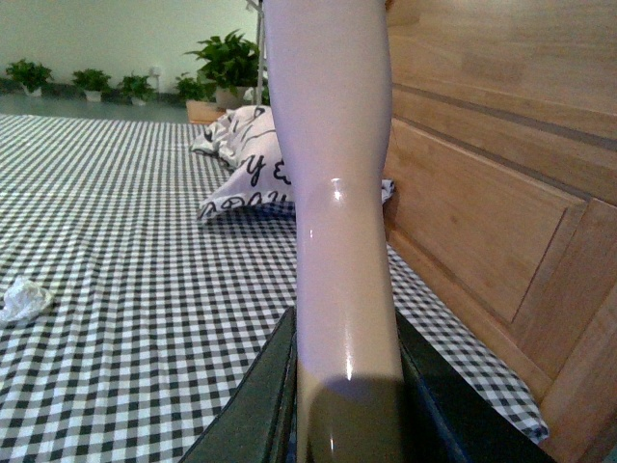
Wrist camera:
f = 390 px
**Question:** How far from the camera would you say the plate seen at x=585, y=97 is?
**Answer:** There isn't a plate in this view.

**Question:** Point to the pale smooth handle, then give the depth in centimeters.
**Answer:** x=333, y=193, 9.7 centimetres

